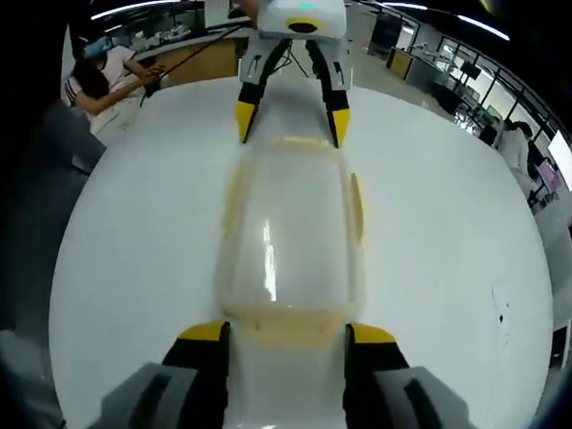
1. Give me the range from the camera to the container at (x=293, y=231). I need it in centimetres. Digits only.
15.9
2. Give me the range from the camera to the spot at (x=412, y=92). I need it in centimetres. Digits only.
282.5
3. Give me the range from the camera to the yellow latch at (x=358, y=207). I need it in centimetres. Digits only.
18.5
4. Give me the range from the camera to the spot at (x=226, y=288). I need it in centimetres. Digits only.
13.7
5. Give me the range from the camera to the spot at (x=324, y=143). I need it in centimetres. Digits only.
23.4
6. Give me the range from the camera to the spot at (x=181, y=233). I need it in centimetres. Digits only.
15.7
